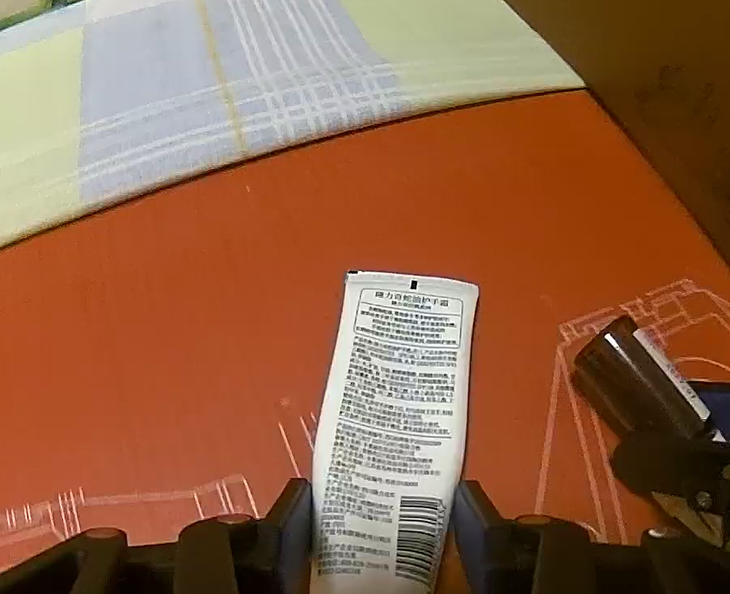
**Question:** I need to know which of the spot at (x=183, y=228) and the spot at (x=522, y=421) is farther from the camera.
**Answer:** The spot at (x=183, y=228).

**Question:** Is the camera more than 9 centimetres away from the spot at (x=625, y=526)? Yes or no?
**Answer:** Yes.

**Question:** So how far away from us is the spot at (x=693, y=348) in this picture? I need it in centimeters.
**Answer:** Approximately 20.3 centimetres.

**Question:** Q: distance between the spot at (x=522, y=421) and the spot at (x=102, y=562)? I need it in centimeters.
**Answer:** Approximately 13.9 centimetres.

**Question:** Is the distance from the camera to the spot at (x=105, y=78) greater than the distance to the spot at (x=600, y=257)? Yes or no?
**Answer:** Yes.

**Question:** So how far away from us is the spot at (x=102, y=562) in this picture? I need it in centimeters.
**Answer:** Approximately 8.0 centimetres.

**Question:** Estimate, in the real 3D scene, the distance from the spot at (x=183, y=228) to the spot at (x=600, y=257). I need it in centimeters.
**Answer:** Approximately 16.1 centimetres.

